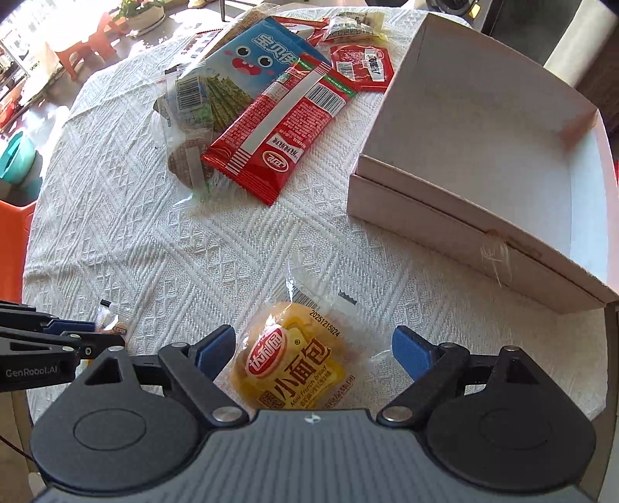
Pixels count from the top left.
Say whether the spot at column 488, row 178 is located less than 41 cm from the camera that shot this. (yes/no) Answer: Yes.
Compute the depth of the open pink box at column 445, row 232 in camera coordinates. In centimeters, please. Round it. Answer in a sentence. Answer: Along the camera's viewing axis, the open pink box at column 445, row 232 is 16 cm out.
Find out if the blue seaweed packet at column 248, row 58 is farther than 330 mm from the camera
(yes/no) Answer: No.
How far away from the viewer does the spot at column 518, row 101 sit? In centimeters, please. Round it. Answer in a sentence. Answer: Measured from the camera, the spot at column 518, row 101 is 19 cm away.
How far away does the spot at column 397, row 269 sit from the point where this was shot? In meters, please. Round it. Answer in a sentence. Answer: The spot at column 397, row 269 lies at roughly 0.19 m from the camera.
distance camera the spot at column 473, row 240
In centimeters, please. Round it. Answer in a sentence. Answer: From where the picture was taken, the spot at column 473, row 240 is about 15 cm away.
